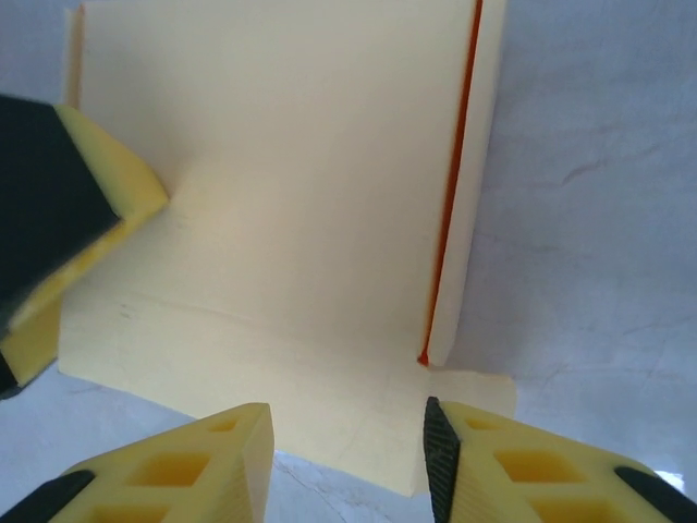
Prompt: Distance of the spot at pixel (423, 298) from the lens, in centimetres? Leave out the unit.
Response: 11.5

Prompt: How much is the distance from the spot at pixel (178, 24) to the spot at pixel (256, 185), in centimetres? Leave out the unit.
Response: 6.2

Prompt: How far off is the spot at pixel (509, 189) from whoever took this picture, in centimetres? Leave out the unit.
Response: 14.2

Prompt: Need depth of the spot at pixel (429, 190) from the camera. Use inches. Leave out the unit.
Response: 4.5

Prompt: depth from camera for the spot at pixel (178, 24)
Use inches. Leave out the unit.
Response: 5.5

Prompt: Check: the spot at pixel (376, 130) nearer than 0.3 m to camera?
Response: Yep.

